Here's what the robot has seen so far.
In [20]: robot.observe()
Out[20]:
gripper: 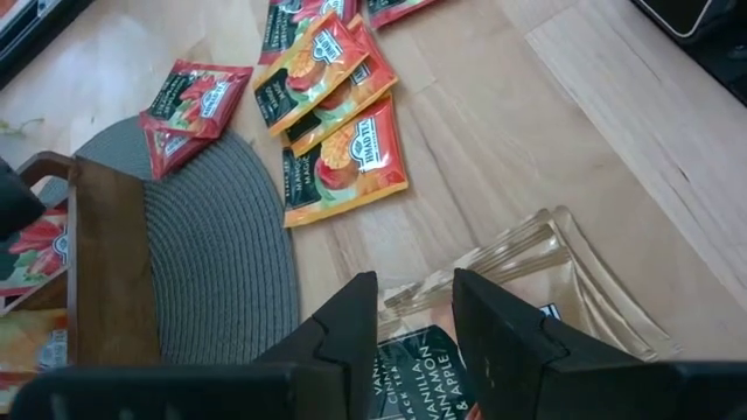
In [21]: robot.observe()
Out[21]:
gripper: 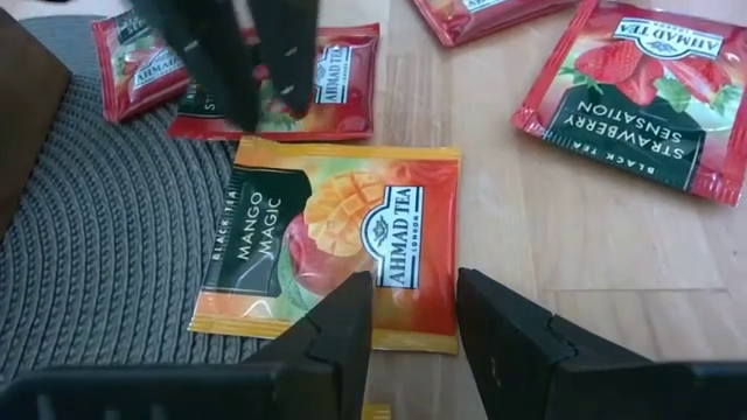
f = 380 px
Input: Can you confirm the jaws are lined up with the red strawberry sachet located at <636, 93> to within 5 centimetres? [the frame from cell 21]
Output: No.
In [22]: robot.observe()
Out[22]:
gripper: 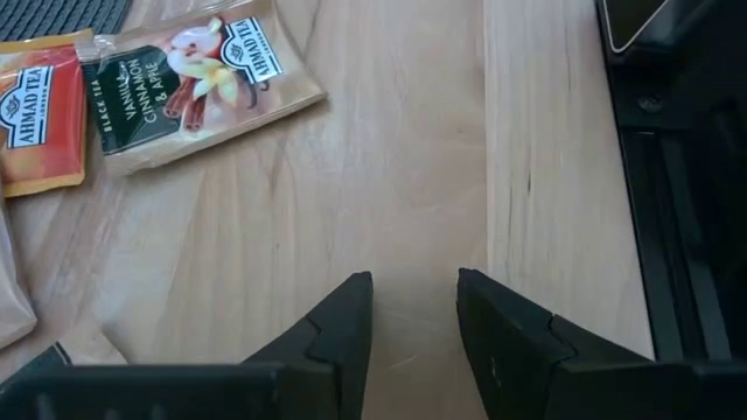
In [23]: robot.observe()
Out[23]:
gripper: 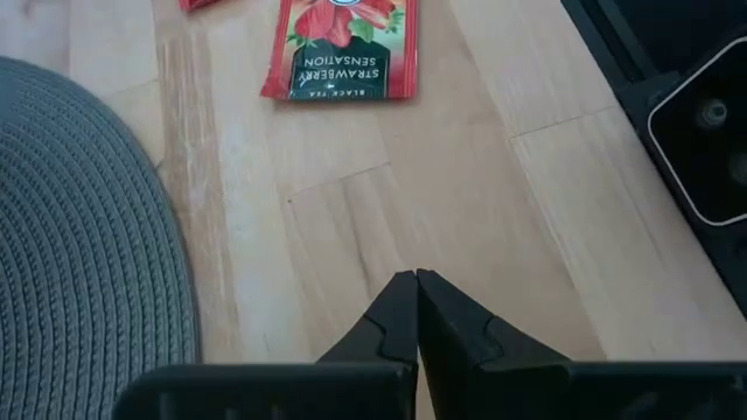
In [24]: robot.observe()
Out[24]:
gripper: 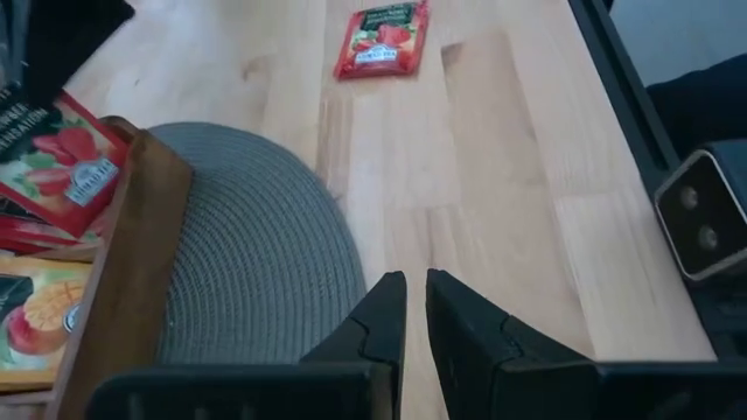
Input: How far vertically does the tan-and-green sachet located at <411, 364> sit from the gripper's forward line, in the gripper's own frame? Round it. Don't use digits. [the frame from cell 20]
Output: Down: six centimetres.
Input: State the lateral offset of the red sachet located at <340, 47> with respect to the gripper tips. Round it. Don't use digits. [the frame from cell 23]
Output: Left: three centimetres.
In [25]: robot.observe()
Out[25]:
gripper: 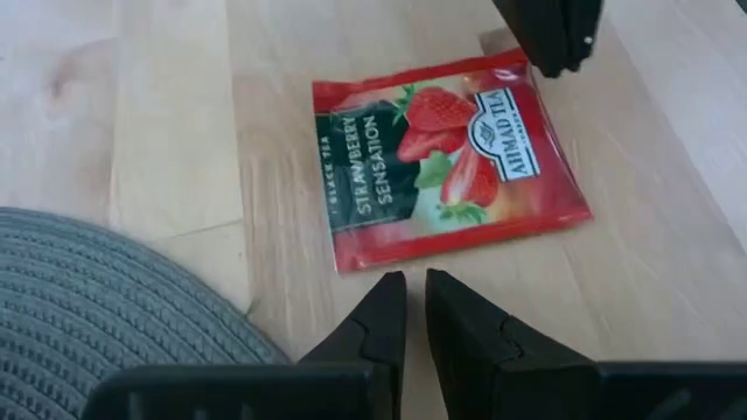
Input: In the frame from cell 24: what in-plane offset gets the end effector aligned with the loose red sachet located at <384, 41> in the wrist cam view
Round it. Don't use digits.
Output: Left: one centimetre, up: eight centimetres.
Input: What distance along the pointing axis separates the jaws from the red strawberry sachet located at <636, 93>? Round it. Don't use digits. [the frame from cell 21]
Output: Three centimetres.
